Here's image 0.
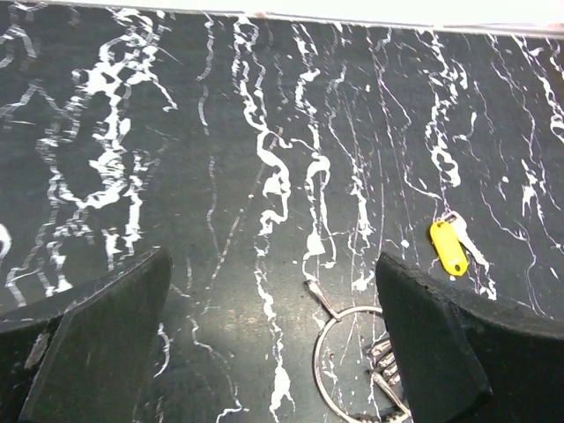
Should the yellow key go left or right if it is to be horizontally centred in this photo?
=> Left
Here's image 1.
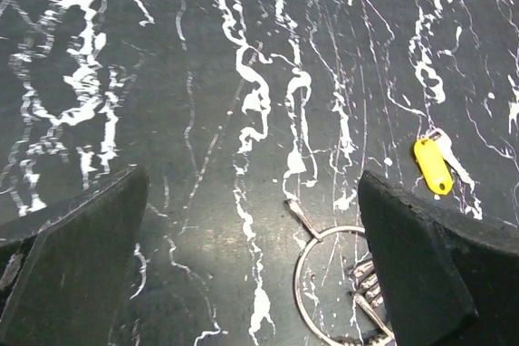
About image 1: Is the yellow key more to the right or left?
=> Right
